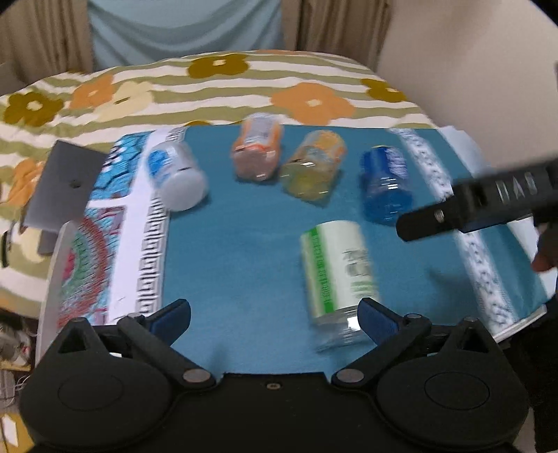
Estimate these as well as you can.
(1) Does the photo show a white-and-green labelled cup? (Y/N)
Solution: Y
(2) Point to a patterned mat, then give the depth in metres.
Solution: <105, 251>, 0.26 metres
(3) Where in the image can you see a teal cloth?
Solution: <237, 251>
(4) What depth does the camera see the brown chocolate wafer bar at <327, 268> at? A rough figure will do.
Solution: Not found
